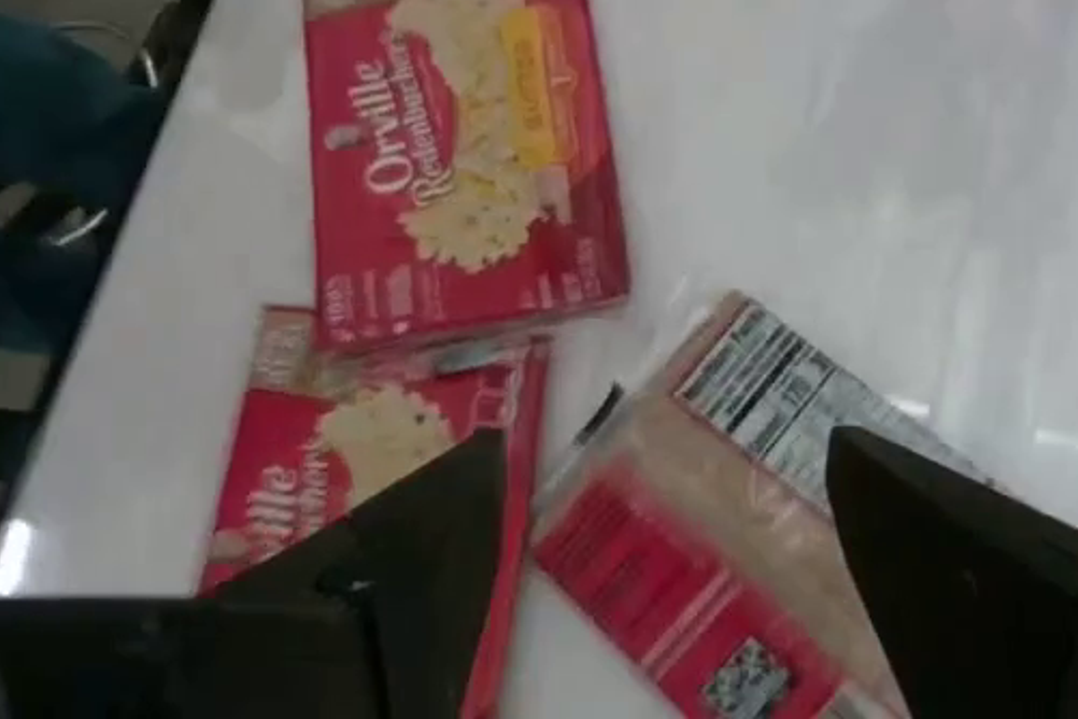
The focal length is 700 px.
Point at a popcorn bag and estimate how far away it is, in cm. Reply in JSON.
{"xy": [472, 244], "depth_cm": 22.9}
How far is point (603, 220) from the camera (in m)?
0.224
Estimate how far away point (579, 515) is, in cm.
20.6
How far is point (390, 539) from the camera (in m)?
0.068
